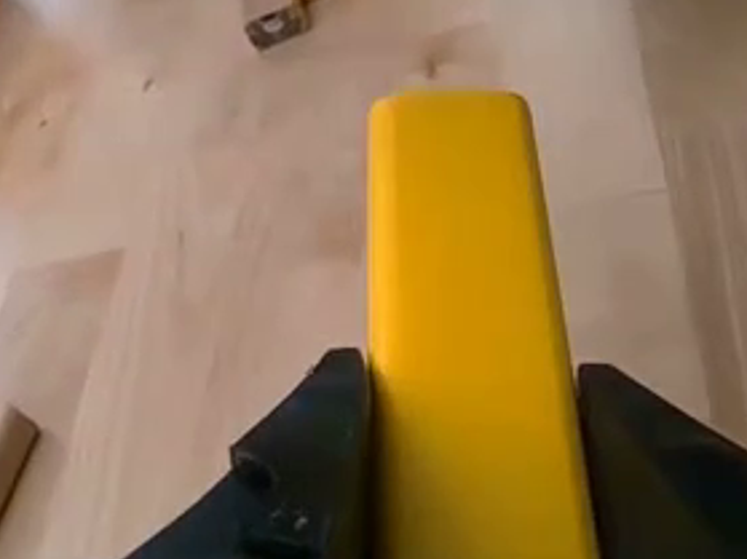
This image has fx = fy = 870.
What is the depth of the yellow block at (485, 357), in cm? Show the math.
Real size ≈ 2.4 cm
Endpoints: (370, 360), (569, 356)
Size in pixels = √((569 - 370)² + (360 - 356)²) = 199 px
Depth = focal length · real size / size in pixels = 870 · 2.4 / 199 = 10.5 cm
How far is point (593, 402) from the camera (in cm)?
9.8
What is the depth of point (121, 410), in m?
0.269
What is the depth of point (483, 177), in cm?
12.0
